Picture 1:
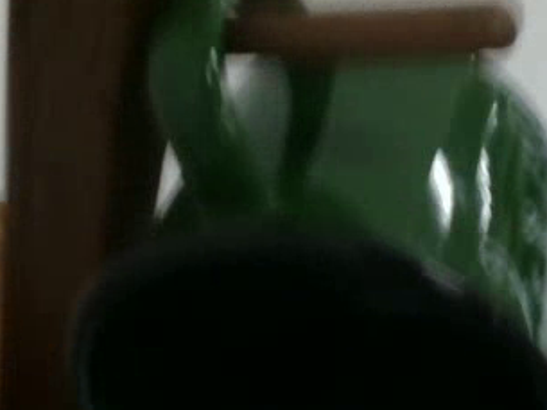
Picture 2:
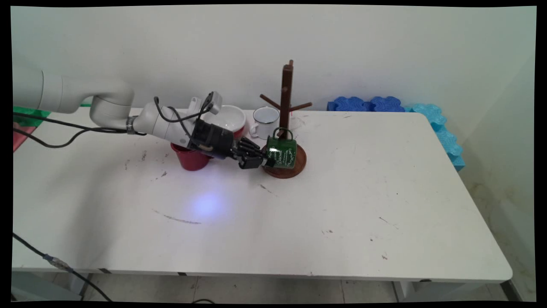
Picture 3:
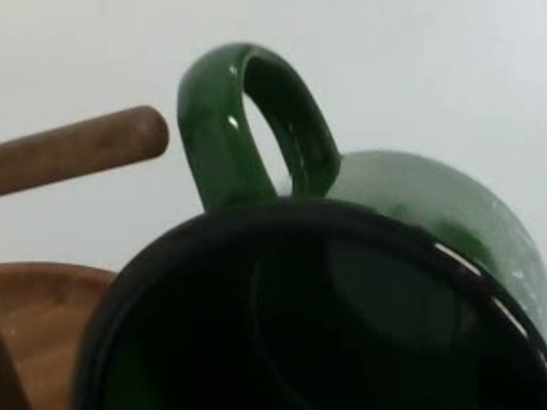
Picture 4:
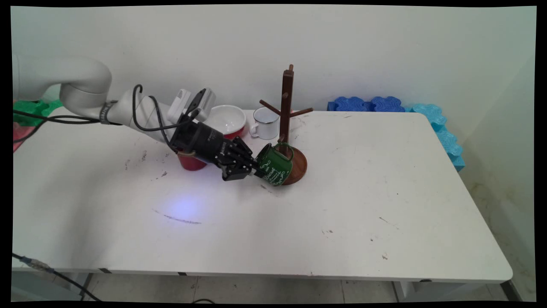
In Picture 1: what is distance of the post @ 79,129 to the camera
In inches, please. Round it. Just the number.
7
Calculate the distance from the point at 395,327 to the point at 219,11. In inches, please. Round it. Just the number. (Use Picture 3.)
11
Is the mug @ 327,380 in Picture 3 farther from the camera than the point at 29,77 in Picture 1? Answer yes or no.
Yes
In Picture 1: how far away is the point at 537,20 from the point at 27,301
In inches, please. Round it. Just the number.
12
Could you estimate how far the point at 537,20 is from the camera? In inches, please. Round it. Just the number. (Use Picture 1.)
18
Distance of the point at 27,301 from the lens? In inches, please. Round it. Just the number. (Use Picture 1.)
8
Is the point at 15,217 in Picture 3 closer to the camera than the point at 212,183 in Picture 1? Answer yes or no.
No
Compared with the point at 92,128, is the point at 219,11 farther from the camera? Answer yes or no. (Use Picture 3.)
Yes
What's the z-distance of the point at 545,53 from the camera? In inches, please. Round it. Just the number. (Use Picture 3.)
18
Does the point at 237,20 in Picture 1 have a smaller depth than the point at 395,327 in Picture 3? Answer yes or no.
Yes
